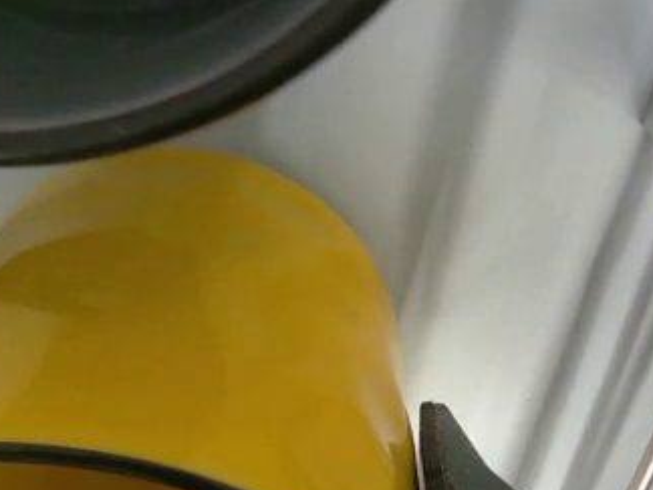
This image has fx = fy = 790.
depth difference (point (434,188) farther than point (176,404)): 2.6 in
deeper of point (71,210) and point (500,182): point (500,182)
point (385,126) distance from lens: 5.8 in
